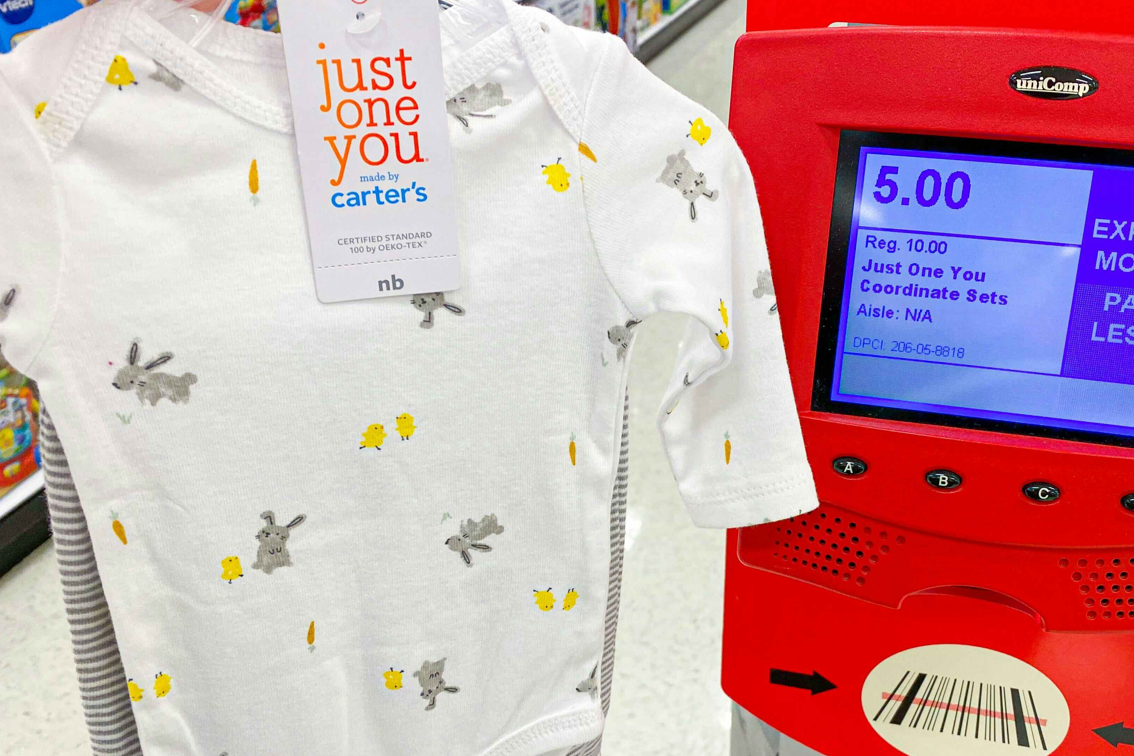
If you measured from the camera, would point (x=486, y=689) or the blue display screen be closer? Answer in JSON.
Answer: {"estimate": "blue display screen"}
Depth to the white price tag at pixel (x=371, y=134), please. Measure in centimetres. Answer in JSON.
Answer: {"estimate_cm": 46.7}
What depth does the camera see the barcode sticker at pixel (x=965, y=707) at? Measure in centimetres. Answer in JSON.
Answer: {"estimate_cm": 51.9}
